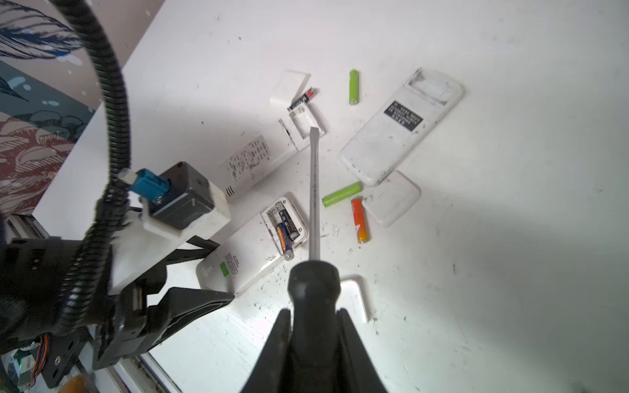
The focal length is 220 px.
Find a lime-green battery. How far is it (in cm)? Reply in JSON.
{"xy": [352, 72], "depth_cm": 27.8}
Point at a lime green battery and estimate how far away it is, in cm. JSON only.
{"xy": [350, 190], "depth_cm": 23.4}
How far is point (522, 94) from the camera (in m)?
0.213
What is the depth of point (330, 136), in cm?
27.1
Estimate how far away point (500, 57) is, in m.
0.230
